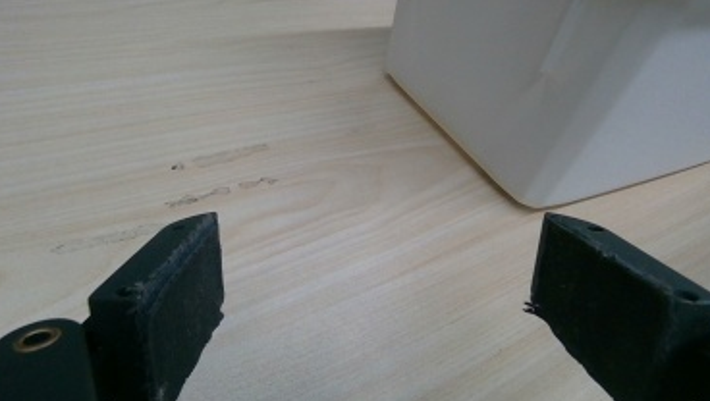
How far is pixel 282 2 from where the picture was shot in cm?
37.8

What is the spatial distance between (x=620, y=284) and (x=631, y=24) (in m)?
0.13

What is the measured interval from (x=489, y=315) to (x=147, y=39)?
286mm

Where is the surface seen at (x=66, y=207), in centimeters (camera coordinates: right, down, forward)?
(-12.8, 0.3, 18.0)

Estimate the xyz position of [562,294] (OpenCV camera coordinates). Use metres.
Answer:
(0.045, 0.020, 0.091)

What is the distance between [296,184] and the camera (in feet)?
0.70

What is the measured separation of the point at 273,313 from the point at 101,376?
101 millimetres

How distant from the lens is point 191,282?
79 mm

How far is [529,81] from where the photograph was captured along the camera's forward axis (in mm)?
203

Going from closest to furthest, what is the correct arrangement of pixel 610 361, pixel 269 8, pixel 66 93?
1. pixel 610 361
2. pixel 66 93
3. pixel 269 8

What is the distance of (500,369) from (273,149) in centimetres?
15.5

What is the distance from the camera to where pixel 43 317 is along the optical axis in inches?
5.69

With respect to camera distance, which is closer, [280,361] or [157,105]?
[280,361]

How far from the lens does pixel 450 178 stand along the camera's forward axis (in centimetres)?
23.9

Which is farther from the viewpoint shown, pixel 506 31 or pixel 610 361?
pixel 506 31

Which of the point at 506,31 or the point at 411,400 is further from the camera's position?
the point at 506,31

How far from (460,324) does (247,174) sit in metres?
0.12

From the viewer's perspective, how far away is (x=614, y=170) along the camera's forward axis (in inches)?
9.09

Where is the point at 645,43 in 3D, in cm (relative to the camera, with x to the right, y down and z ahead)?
(11.4, -6.2, 16.8)

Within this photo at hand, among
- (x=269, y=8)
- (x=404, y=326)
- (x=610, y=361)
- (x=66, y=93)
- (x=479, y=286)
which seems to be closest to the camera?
(x=610, y=361)

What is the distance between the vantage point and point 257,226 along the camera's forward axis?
19.1cm

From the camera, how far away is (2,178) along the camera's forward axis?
0.18m

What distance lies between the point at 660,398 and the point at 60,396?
0.09m
